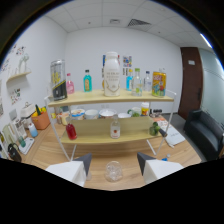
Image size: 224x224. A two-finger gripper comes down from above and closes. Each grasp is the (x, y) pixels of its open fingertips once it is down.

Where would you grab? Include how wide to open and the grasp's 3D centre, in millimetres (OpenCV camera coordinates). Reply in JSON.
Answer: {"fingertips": [[162, 155], [170, 162]], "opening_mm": 56, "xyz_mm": [257, 218, 307]}

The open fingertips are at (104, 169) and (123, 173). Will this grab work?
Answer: Yes

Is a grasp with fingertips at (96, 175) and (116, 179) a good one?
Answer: No

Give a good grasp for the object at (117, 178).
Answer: [[103, 171], [124, 171]]

